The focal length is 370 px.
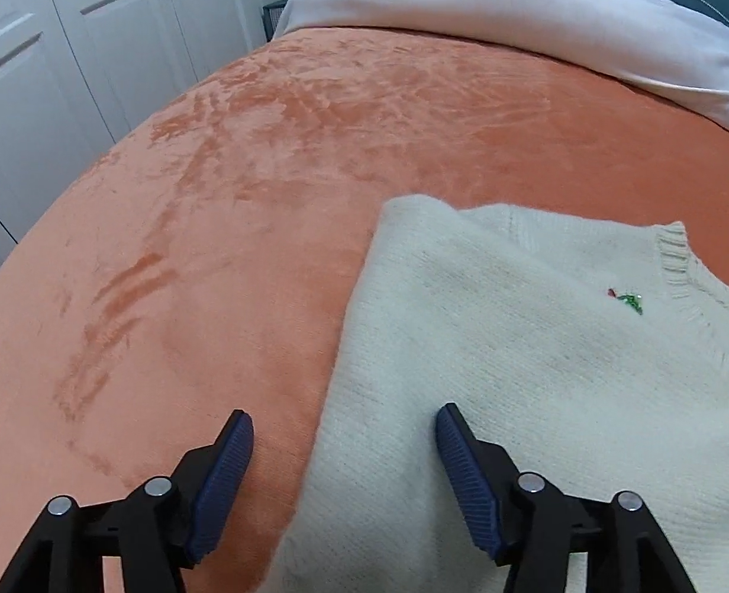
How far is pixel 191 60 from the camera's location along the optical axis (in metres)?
0.941

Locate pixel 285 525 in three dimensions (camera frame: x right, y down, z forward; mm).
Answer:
(-27, 81, 109)

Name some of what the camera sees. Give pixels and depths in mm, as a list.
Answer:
- small cream sweater [550,384]: 107 mm
- big orange blanket [224,182]: 232 mm

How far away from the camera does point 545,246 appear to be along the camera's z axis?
160mm

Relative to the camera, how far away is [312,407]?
0.137m

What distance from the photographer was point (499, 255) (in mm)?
131

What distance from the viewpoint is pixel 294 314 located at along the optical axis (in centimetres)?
16.4

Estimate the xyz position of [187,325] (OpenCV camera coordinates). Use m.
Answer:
(-0.085, 0.013, 0.161)

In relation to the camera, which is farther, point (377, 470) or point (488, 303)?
point (488, 303)

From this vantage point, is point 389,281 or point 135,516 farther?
point 389,281

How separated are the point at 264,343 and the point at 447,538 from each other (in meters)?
0.108

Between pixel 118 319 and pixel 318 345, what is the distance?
0.115 meters

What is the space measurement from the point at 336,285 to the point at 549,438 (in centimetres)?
11.5

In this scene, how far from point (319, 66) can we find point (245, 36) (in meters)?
1.146

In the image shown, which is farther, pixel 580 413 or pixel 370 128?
pixel 370 128

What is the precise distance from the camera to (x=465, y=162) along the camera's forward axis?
0.774 feet

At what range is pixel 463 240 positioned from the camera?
136mm

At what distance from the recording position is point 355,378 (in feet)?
0.363
